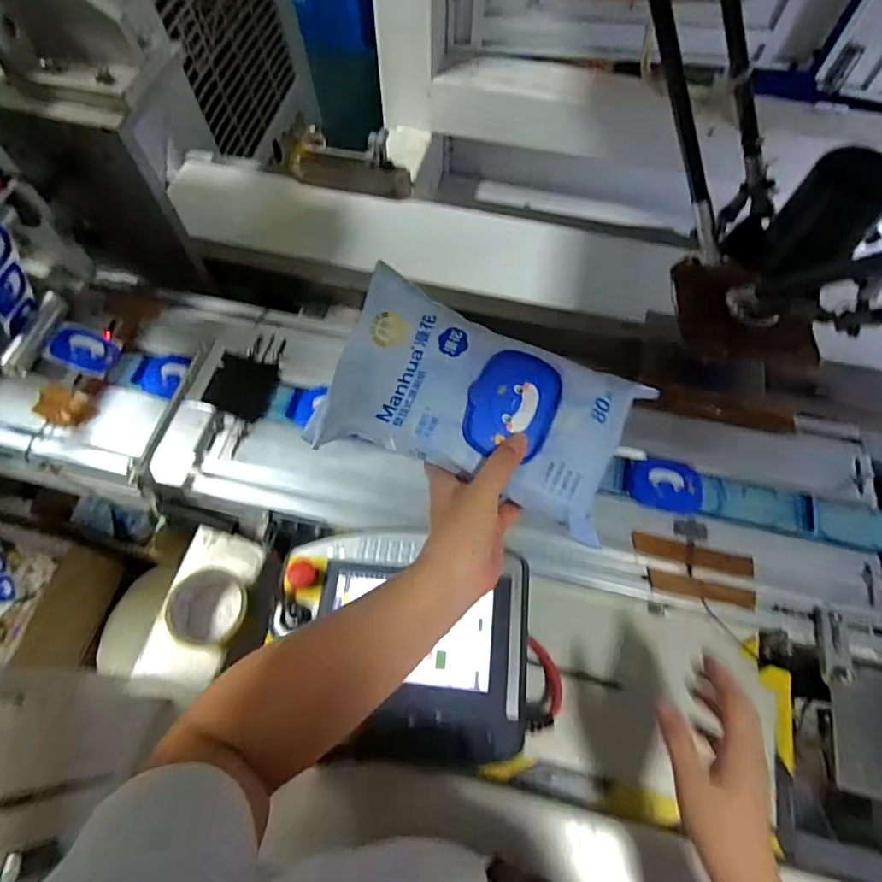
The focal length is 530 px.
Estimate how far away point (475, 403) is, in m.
0.389
